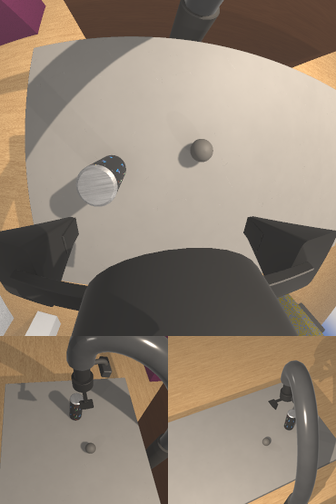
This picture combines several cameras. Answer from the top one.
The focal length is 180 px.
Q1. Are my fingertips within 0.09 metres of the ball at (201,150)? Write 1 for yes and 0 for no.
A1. 0

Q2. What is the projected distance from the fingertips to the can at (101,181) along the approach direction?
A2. 114 millimetres

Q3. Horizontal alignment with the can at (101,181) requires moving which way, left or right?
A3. left

